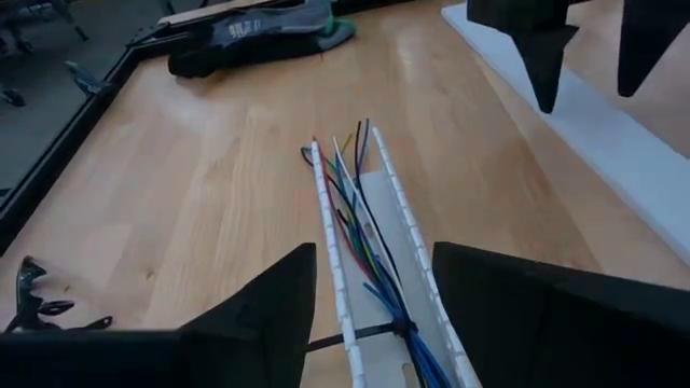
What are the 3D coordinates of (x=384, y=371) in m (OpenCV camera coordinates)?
(0.020, 0.096, 0.191)

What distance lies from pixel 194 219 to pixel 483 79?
309 mm

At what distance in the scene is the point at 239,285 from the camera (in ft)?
0.81

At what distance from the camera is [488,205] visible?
9.96 inches

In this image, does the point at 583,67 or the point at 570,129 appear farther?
the point at 583,67

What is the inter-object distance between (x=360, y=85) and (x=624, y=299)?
1.196ft

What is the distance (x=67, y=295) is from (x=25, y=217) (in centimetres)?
13.5

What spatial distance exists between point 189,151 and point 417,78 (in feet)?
0.84

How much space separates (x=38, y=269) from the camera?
0.895ft

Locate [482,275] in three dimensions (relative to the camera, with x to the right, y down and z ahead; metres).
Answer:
(0.031, 0.018, 0.080)

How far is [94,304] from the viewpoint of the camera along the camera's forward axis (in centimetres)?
26.0

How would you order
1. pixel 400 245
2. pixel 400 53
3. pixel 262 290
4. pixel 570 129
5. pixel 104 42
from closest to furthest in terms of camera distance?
pixel 262 290 < pixel 400 245 < pixel 570 129 < pixel 400 53 < pixel 104 42

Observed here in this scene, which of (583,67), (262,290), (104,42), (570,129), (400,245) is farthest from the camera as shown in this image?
(104,42)

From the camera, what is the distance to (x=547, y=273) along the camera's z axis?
0.215 ft

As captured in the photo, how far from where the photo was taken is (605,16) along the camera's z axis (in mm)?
388

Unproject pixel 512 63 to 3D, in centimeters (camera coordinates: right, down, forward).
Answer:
(17.1, -13.8, 35.8)

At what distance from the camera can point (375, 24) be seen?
18.95 inches

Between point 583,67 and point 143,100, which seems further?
point 143,100

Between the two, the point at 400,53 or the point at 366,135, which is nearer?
the point at 366,135

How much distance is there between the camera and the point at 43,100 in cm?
254.7

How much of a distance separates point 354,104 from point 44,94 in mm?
3289

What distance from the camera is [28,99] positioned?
8.563 feet

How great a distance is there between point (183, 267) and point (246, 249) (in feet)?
0.17
